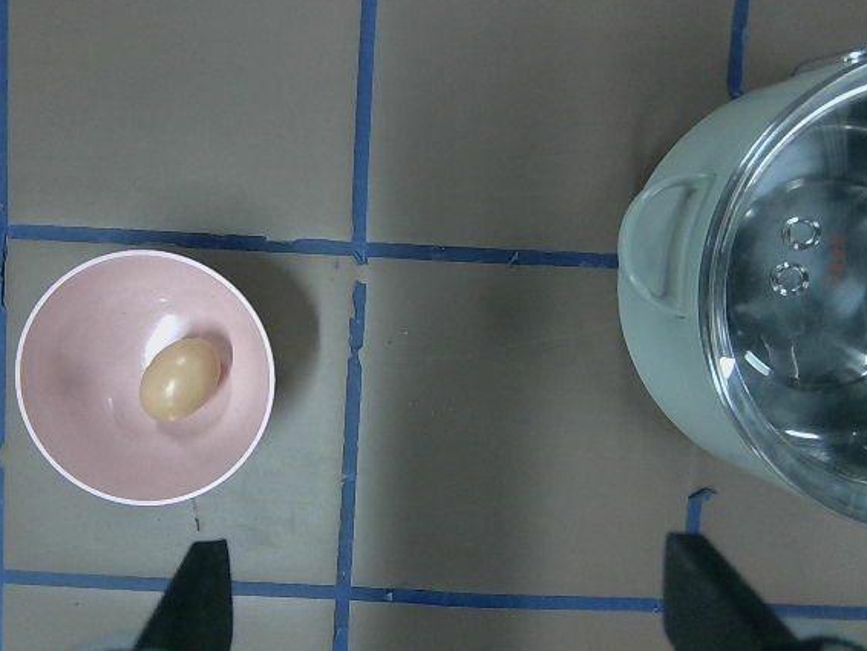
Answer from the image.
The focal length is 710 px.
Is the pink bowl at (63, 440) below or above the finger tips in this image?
above
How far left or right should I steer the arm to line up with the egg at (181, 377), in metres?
left by 0.141
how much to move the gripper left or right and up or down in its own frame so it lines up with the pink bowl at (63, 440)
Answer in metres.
left by 0.208 / down by 0.054
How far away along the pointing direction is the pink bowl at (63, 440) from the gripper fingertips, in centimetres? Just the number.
26.5
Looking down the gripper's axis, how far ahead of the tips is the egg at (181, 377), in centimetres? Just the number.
28.1
